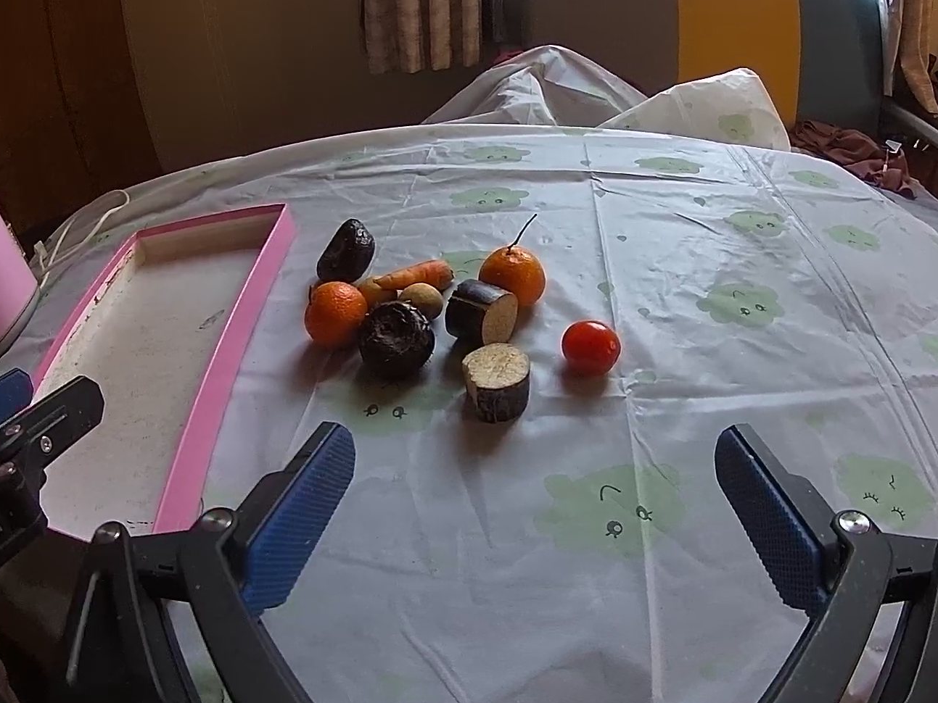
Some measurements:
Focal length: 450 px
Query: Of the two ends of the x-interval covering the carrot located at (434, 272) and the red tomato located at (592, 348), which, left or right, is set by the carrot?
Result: Left
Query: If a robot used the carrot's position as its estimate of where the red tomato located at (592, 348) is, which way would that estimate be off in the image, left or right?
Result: Left
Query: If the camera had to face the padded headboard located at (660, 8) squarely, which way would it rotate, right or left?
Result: Right
